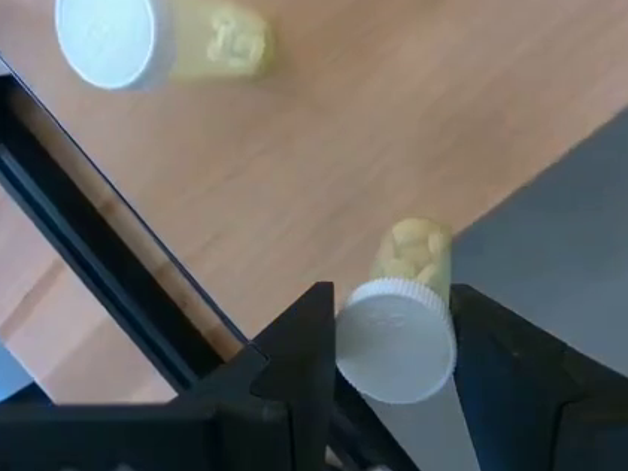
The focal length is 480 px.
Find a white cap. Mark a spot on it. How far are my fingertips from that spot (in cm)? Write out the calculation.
Where the fingertips would meet: at (393, 304), depth ≈ 11.0 cm
White cap: at (396, 325), depth ≈ 9.9 cm
Forward = object depth - fingertip depth = 9.9 - 11.0 = -1.1 cm
Right of the fingertips ≈ 0.0 cm
Down from the fingertips ≈ 0.2 cm
Total distance = sqrt(forward^2 + right^2 + down^2) = sqrt((-1.1)^2 + 0.0^2 + 0.2^2) = 1.1 cm
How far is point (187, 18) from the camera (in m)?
0.112
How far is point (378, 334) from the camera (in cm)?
10.0
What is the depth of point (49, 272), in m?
0.277
